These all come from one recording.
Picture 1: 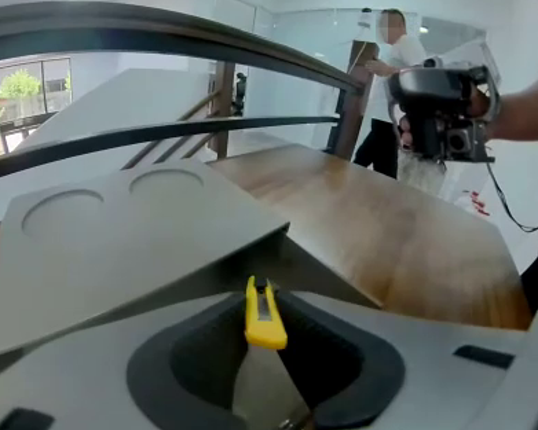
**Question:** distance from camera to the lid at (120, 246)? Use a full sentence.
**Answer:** The estimated depth of the lid at (120, 246) from the camera is 13.6 centimeters.

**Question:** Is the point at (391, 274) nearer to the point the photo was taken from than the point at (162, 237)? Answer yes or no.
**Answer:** no

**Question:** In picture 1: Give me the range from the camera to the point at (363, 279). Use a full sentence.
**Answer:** The camera depth at the point at (363, 279) is 20.5 centimeters.

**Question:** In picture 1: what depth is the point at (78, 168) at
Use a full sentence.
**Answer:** The photo places the point at (78, 168) at a depth of 143.8 centimeters.

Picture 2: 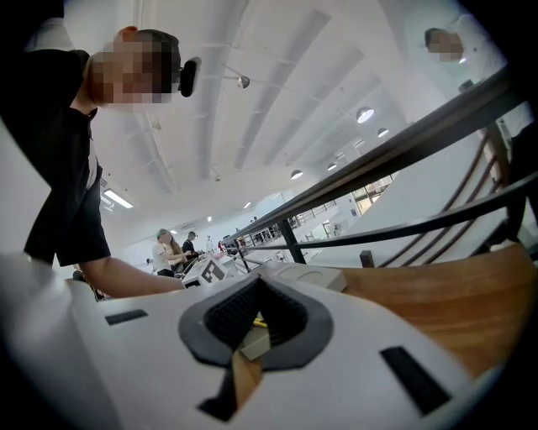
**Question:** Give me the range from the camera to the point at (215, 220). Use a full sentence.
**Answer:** Relative to the camera, the point at (215, 220) sits at a depth of 506.2 centimeters.

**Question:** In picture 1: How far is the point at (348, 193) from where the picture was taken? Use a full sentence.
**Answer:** From the lens, the point at (348, 193) is about 37.1 centimeters away.

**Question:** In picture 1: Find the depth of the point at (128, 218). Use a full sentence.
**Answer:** The camera depth at the point at (128, 218) is 16.2 centimeters.

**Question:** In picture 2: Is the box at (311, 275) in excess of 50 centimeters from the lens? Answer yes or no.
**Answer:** no

